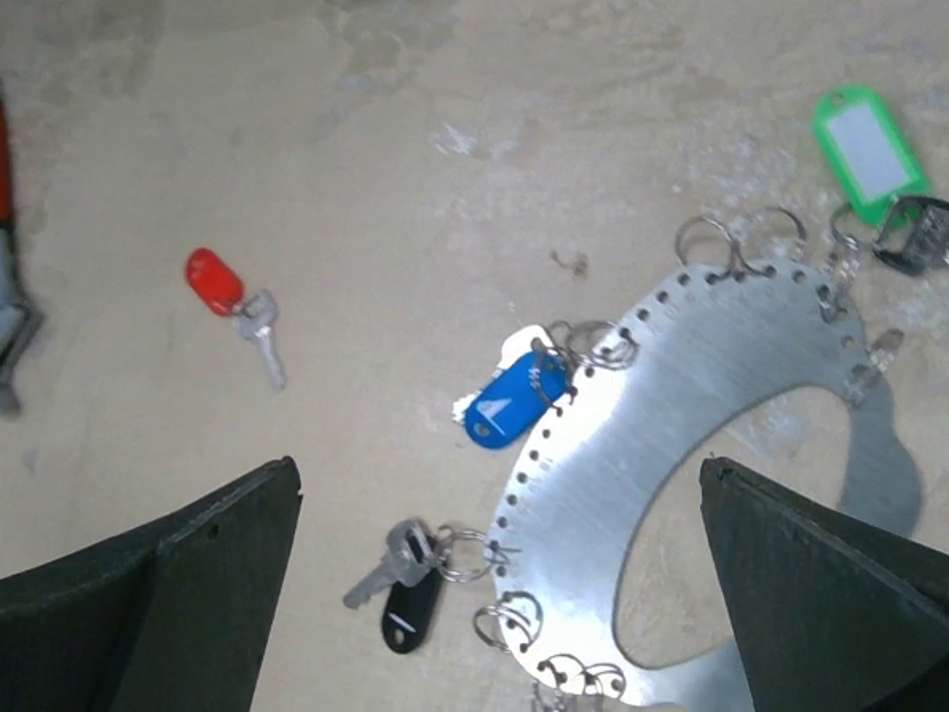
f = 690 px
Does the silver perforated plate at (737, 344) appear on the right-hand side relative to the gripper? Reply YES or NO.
YES.
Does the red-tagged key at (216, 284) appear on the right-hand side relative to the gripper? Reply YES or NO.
NO.
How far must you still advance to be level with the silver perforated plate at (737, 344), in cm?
9.1
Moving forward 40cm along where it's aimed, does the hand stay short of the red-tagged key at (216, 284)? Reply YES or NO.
NO.
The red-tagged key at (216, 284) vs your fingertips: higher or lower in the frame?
Higher.
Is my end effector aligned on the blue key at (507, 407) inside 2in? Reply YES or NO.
NO.
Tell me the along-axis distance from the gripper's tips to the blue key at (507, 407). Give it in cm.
9.6
